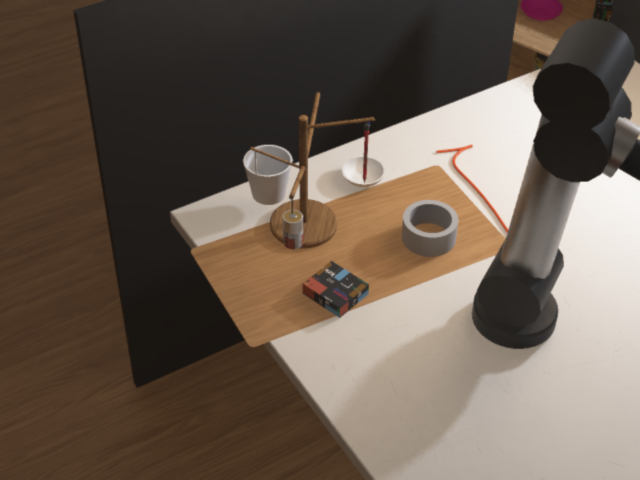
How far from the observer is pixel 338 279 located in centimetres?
199.3

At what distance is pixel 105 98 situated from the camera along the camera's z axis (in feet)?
7.646

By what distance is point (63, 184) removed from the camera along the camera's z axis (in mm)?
3498

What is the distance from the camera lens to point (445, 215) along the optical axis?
2.100 metres

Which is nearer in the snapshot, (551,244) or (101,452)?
(551,244)

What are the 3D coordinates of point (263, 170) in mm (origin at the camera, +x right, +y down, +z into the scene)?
(-103, -127, 2138)

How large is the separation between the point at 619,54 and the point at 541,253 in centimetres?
35.8

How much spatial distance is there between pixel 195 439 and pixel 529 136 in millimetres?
1121

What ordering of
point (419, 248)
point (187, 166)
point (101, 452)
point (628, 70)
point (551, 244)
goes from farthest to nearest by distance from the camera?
point (101, 452), point (187, 166), point (419, 248), point (551, 244), point (628, 70)

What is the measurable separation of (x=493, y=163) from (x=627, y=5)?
0.510 m

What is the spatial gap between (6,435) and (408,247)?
4.189ft

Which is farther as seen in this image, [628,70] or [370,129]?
[370,129]

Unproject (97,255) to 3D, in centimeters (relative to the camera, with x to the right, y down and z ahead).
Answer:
(-62.5, 4.4, 328.3)

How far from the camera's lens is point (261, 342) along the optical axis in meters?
1.924

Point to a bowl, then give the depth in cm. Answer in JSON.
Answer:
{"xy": [355, 171], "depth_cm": 222.8}

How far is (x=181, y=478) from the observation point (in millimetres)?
2752

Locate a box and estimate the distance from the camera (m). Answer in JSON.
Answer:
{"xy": [335, 289], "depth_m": 1.976}

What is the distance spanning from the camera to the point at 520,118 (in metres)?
2.357

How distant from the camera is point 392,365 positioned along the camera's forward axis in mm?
1891
